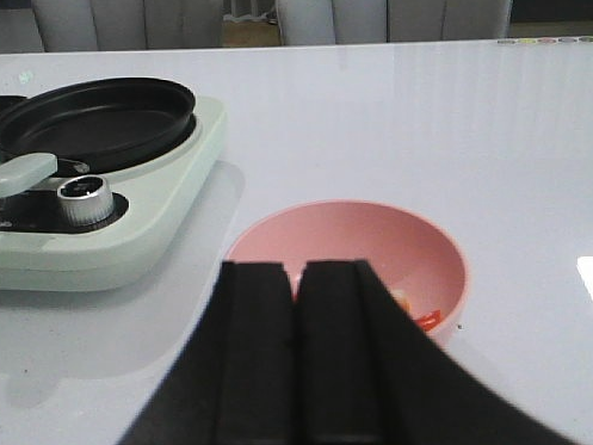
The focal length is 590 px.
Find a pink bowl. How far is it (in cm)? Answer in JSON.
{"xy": [411, 254], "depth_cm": 36.4}
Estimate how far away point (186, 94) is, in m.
0.537
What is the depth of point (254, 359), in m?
0.083
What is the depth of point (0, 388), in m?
0.337
